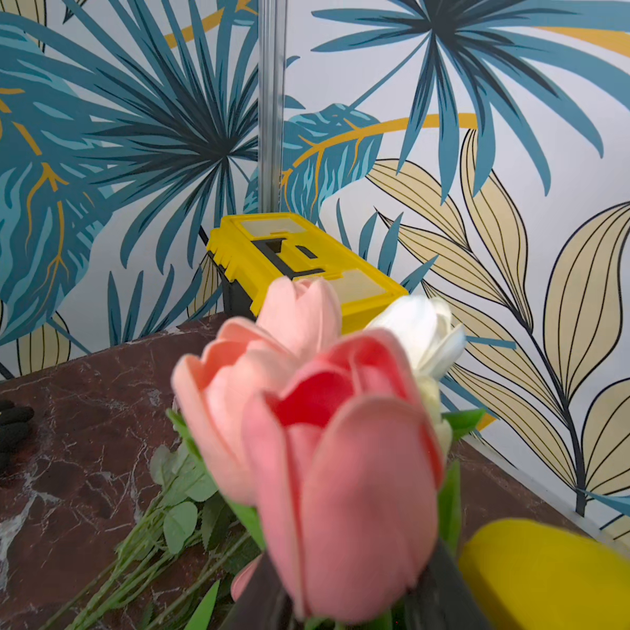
### Does the wallpaper @ (x=591, y=167) appear on the right-hand side relative to the gripper? (yes/no)
yes

### Looking down the gripper's axis, how far ahead of the tips is the wallpaper @ (x=591, y=167)?
33.0 cm

### Work out whether, in its camera frame, the gripper shifts up or down to point straight at the wallpaper @ (x=591, y=167).
up

